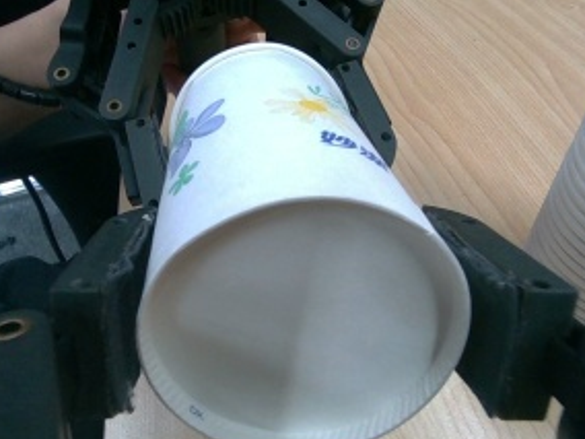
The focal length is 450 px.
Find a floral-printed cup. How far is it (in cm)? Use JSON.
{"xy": [301, 322], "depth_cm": 7.3}
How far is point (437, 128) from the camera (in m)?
0.31
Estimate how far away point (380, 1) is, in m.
0.15
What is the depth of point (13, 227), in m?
1.28
